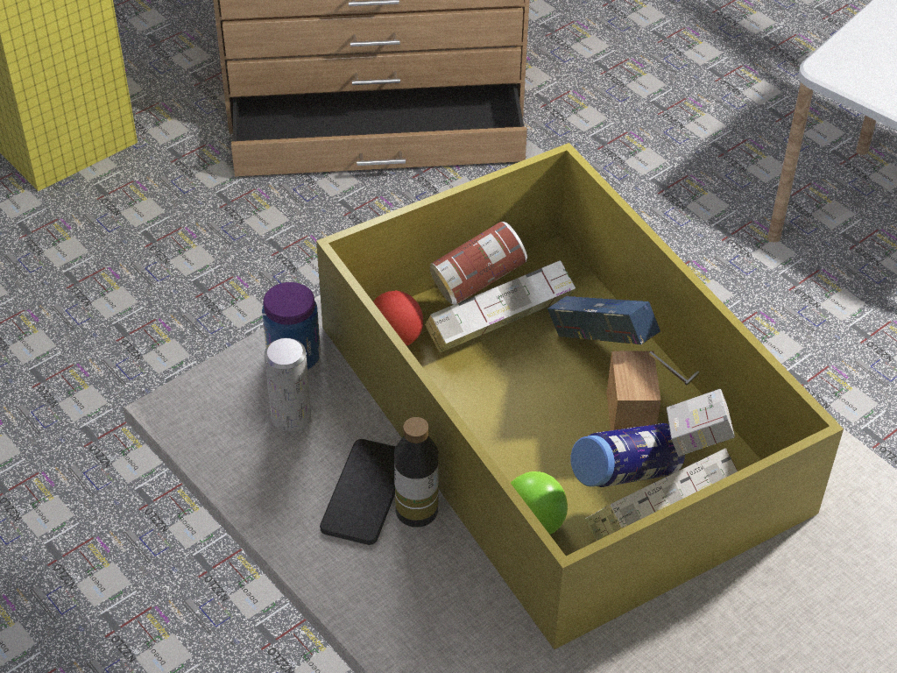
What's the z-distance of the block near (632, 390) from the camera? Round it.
Approximately 7 ft.
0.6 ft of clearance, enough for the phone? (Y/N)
Y
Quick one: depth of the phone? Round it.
It's 7 ft away.
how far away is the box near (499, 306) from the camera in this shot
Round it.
7 ft or so.
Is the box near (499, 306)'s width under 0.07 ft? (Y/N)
N
